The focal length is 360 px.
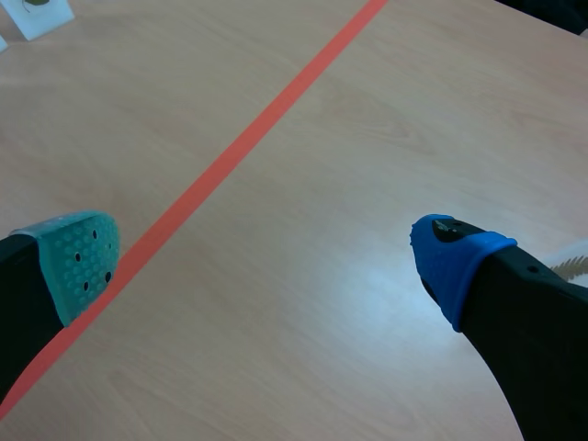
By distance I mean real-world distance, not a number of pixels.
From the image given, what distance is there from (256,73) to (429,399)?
1.199ft

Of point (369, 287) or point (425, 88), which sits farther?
point (425, 88)

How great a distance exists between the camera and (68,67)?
39.7cm

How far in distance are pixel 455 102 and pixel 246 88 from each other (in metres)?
0.238

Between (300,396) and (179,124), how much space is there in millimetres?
283

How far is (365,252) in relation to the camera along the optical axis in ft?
1.061

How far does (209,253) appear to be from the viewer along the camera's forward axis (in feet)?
1.030

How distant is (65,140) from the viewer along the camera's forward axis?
0.355 metres

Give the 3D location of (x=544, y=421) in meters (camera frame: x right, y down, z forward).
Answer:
(0.048, 0.040, 0.069)

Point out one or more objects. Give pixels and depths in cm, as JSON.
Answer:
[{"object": "white card", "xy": [36, 15], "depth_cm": 40.3}]

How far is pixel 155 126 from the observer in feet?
1.211

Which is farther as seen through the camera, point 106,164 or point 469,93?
point 469,93

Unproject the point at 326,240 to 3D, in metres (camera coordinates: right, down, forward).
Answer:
(0.024, 0.020, 0.326)

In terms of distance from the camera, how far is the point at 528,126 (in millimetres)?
402

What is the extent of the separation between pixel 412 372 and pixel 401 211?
0.468 ft

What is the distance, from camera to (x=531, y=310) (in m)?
0.071

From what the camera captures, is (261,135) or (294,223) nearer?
(294,223)

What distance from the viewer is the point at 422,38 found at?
17.99 inches
